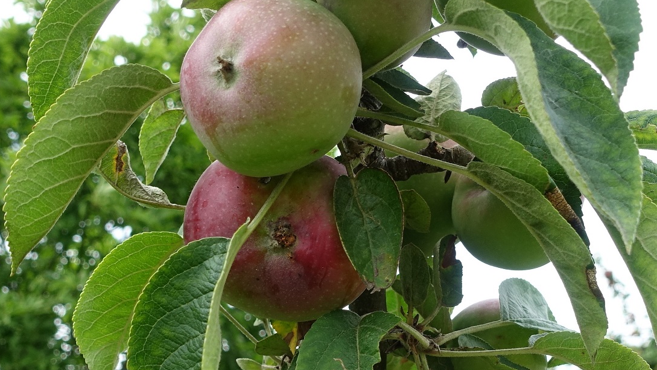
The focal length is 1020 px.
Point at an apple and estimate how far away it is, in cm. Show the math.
Location: (271, 83)
Opposite edges: (220, 160), (321, 6)
Size in the image = √((321 − 220)² + (160 − 6)²) = 184 px
True size ≈ 7.3 cm
Distance = focal length × true size / size in the image = 1020 × 7.3 / 184 = 40.5 cm
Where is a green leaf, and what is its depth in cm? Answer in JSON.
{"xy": [566, 111], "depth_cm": 36.7}
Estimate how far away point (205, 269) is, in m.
0.41
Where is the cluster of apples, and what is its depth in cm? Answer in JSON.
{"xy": [292, 123], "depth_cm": 39.3}
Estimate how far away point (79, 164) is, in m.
0.46
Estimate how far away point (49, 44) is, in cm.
45.4
